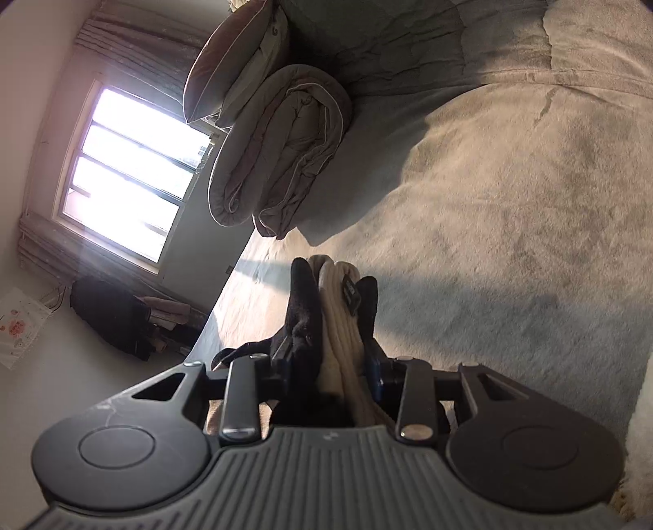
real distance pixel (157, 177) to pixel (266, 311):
7.3 feet
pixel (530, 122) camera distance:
0.6 feet
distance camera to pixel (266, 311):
2.2 feet
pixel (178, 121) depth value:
6.6 feet
